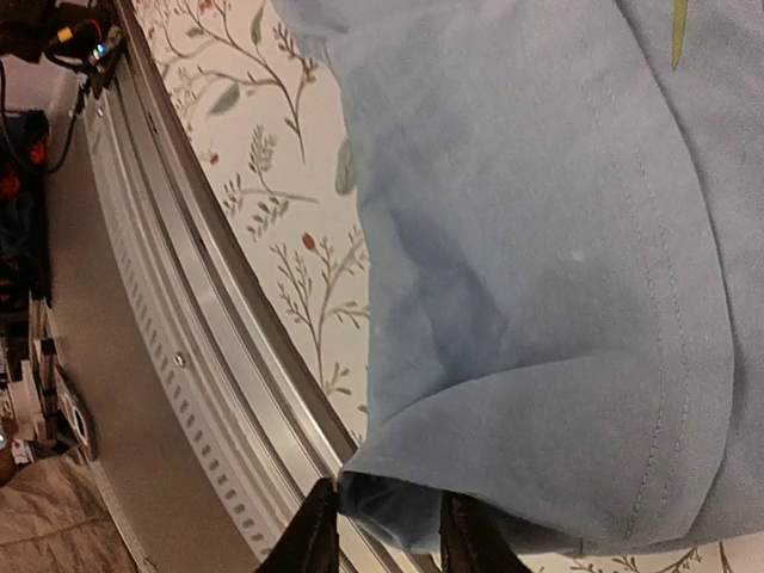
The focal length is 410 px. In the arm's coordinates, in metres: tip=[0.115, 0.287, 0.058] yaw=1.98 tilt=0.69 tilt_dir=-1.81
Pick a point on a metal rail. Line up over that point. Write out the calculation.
Metal rail: pixel (180, 358)
Going straight down, the gripper lands at: (466, 427)
Gap right in the image: about -0.187 m
Gap up in the image: about 0.001 m
Image right, in the arm's axes = (cos(yaw), sin(yaw)) = (cos(1.98), sin(1.98)) = (-0.398, 0.917)
Image up, in the arm's axes = (-sin(yaw), cos(yaw)) = (-0.917, -0.398)
Move = gap right * image right + gap up * image up = -0.187 * (-0.398, 0.917) + 0.001 * (-0.917, -0.398) = (0.074, -0.172) m
Target = tip + move = (0.115, 0.287) + (0.074, -0.172) = (0.189, 0.115) m
Distance to move = sqrt(0.074^2 + (-0.172)^2) = 0.187 m
Lined up before the move (within 0.02 m)? 0.187 >= 0.02, so no
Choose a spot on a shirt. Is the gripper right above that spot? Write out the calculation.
Shirt: pixel (537, 238)
Going straight down, the gripper lands at: (466, 427)
Gap right in the image: about 0.024 m
Gap up in the image: about 0.064 m
Image right, in the arm's axes = (cos(yaw), sin(yaw)) = (cos(1.98), sin(1.98)) = (-0.398, 0.917)
Image up, in the arm's axes = (-sin(yaw), cos(yaw)) = (-0.917, -0.398)
Move = gap right * image right + gap up * image up = 0.024 * (-0.398, 0.917) + 0.064 * (-0.917, -0.398) = (-0.068, -0.003) m
Target = tip + move = (0.115, 0.287) + (-0.068, -0.003) = (0.047, 0.284) m
Distance to move = sqrt((-0.068)^2 + (-0.003)^2) = 0.068 m
Lined up (within 0.02 m)? 0.068 >= 0.02, so no
